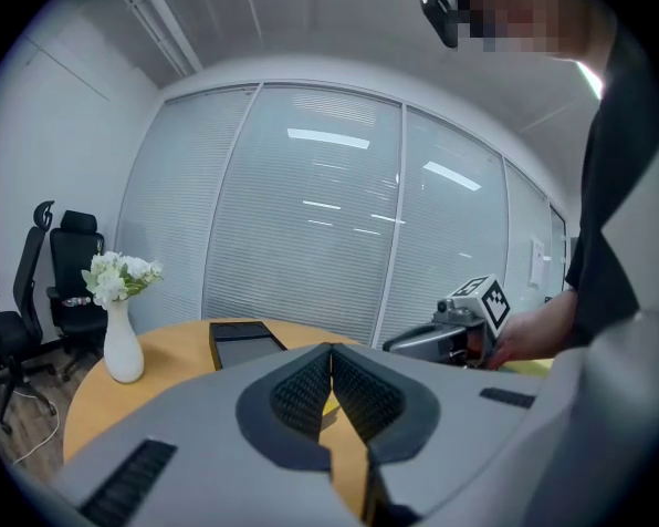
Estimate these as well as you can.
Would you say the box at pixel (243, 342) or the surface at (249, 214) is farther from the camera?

the surface at (249, 214)

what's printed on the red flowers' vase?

the flowers are white, not red, and the vase is plain white with no visible print.

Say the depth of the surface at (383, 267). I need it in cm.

94.2 centimeters

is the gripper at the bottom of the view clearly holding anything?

no, nothing is clearly held between its black textured fingers.

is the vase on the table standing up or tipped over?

it's standing upright.

